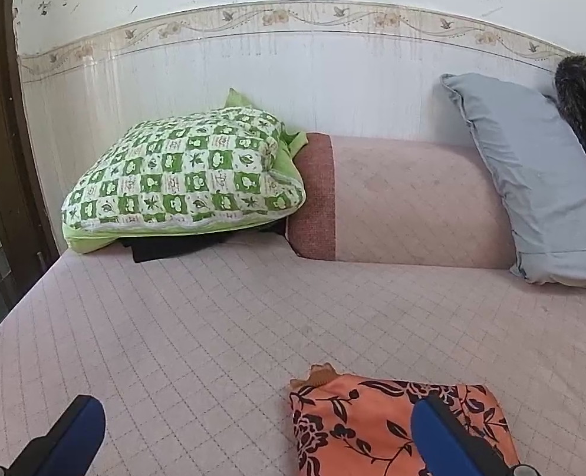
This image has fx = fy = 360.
the spot at (110, 376)/the pink bolster at (404, 202) farther from lens: pink bolster at (404, 202)
can (x, y): no can in view
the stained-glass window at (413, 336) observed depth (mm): stained-glass window not found
the grey-blue pillow camera distance (mm): 650
pink quilted bed cover pixel: (168, 349)
